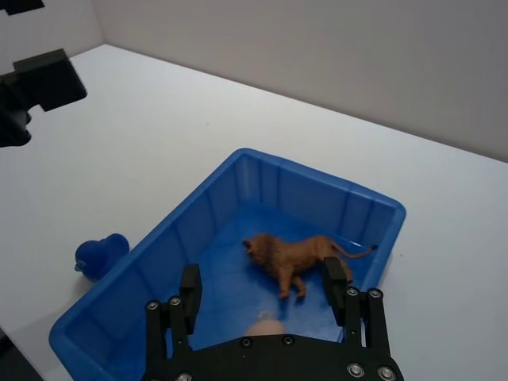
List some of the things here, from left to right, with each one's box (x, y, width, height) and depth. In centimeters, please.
blue plastic bin: [49, 149, 357, 232], 24.4 cm
blue rubber duck: [75, 233, 54, 49], 29.2 cm
brown lion figurine: [242, 233, 135, 66], 28.2 cm
beige round object: [246, 320, 39, 16], 24.3 cm

